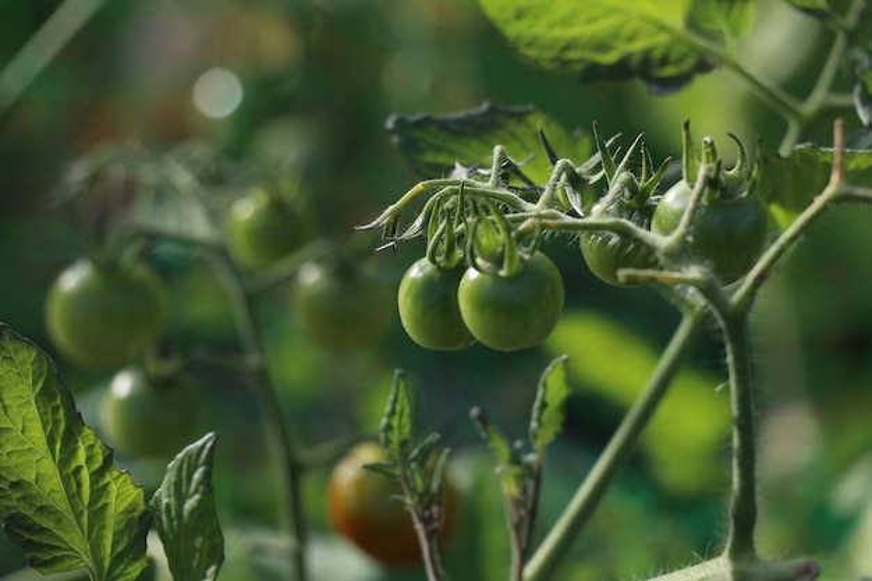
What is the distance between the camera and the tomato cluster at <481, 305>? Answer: 0.429 m
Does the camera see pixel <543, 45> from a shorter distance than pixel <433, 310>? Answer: No
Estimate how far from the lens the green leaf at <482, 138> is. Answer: 0.518 m
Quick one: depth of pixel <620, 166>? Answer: 0.422 m
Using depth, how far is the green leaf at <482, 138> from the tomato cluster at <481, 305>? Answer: 0.099 m
